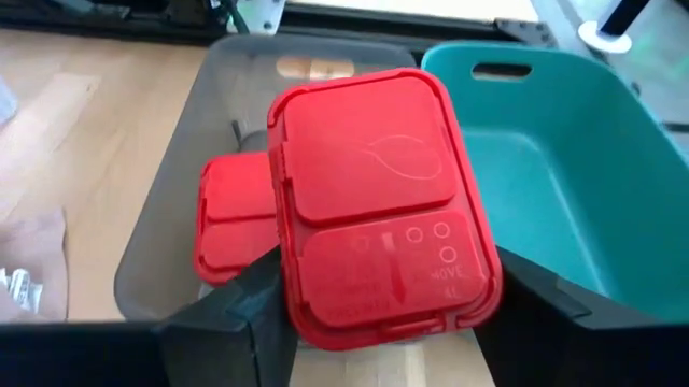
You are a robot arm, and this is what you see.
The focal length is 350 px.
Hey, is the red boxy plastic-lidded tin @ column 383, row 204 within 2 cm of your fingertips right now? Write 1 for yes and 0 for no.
0
